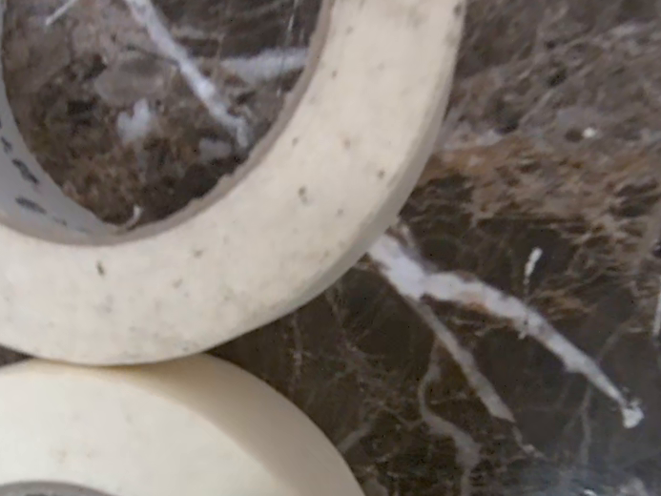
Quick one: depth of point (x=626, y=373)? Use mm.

127 millimetres

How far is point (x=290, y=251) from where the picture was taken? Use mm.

100 millimetres

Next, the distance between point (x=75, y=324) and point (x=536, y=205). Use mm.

89 millimetres

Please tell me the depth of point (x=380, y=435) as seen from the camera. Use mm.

133 millimetres

